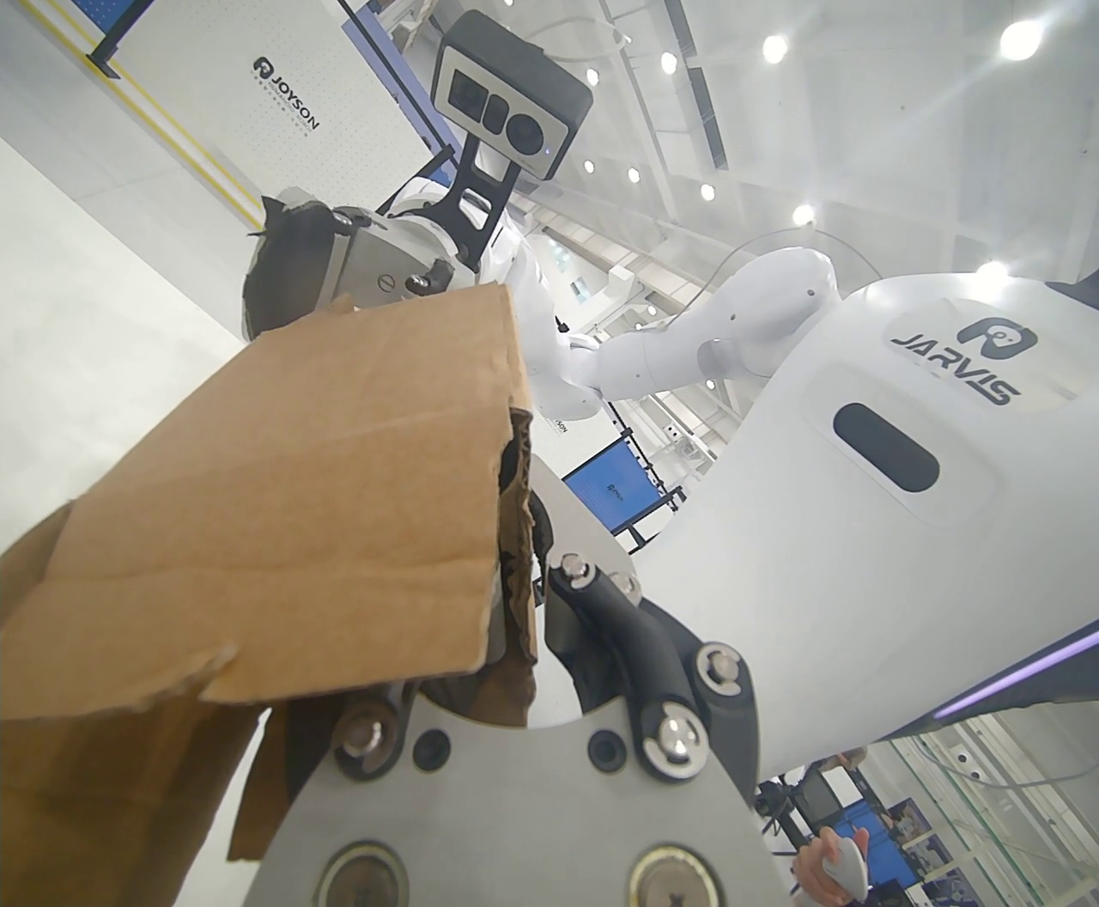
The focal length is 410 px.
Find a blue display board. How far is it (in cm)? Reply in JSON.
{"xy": [612, 483], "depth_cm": 408.2}
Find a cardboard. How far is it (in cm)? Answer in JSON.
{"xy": [258, 558], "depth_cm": 6.9}
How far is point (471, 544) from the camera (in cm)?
6.6
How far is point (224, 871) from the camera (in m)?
0.21
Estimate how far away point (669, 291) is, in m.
5.85
